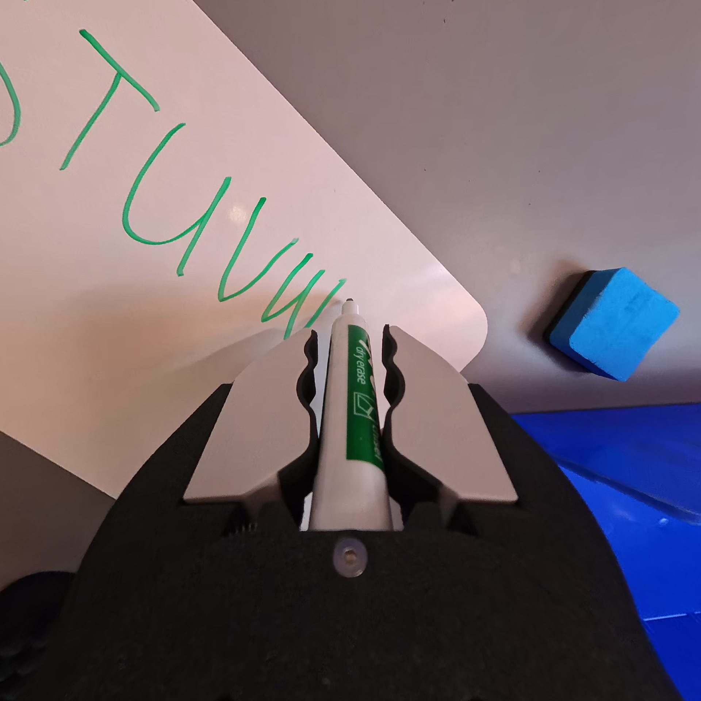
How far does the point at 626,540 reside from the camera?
0.719ft

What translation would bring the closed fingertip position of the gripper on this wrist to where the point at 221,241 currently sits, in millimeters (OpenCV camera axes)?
(-67, -48, 8)

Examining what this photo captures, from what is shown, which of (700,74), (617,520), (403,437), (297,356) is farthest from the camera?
(617,520)

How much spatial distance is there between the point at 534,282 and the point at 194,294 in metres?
0.193

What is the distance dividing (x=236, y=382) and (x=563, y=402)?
20.3 centimetres

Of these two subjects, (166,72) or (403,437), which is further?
(166,72)

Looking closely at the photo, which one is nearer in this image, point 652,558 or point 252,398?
point 252,398

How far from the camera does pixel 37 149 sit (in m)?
0.137

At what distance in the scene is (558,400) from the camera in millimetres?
192

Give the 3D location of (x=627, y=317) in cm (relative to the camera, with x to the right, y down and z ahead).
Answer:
(15.2, -1.8, 16.2)

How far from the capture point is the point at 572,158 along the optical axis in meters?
0.162

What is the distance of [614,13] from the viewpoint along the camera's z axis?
149 mm

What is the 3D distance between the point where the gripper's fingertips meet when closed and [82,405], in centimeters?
15.4

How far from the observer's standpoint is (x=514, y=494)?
2.46 inches

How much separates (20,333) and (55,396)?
0.118 feet

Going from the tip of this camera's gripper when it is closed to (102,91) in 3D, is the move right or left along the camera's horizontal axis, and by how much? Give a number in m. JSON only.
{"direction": "left", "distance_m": 0.113}

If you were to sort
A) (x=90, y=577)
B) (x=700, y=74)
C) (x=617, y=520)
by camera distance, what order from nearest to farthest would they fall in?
(x=90, y=577)
(x=700, y=74)
(x=617, y=520)

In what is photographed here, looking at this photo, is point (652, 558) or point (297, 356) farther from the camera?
point (652, 558)

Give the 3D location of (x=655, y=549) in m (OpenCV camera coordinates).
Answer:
(0.232, 0.151, 0.223)

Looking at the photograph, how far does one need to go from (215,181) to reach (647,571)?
1.311 feet

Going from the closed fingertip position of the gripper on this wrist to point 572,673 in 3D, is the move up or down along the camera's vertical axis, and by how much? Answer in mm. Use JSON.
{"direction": "down", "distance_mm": 50}

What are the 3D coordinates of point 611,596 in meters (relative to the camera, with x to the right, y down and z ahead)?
(0.043, 0.040, 0.048)

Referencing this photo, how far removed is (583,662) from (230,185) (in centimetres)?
18.9

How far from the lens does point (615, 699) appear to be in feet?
0.119

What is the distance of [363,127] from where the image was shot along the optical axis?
149 mm

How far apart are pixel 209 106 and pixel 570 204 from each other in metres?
0.196

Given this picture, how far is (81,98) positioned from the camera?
0.441ft
